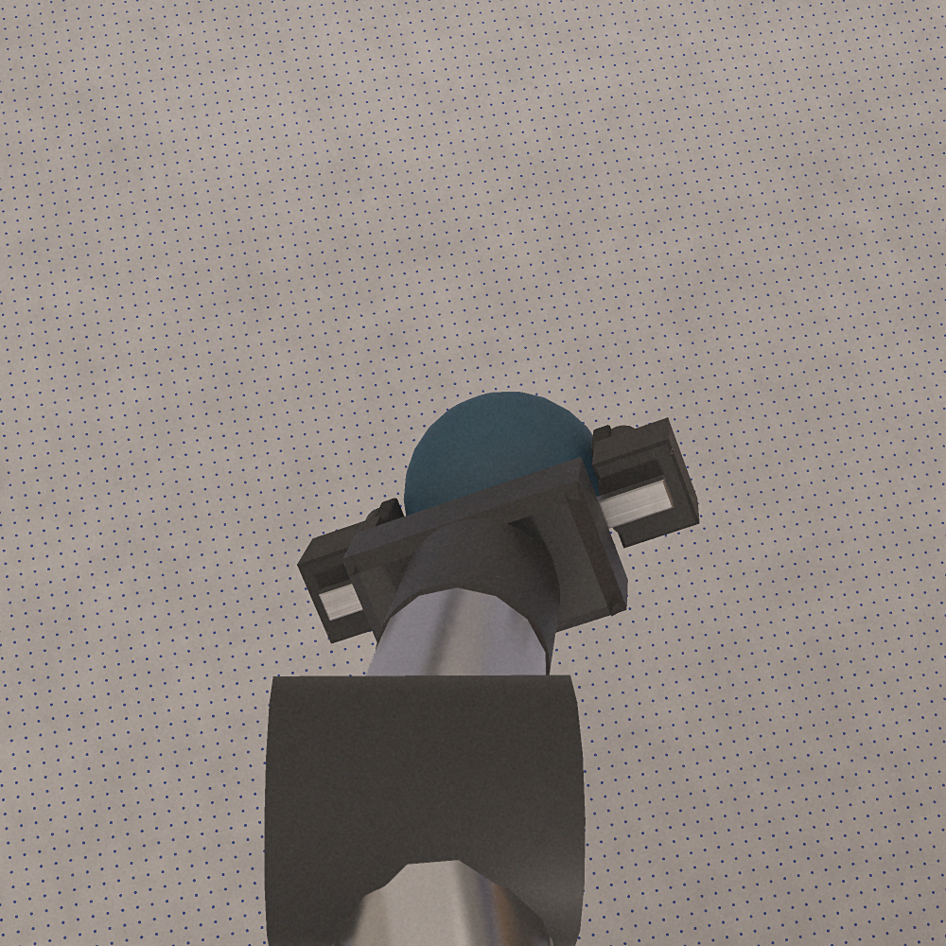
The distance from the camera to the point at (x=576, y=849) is 0.31 m.
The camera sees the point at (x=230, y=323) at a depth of 1.56 m.
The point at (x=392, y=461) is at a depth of 1.52 m.
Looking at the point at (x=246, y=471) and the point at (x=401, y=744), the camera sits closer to the point at (x=401, y=744).
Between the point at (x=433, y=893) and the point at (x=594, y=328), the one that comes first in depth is the point at (x=433, y=893).
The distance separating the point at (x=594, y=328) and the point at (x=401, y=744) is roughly 1.29 m.
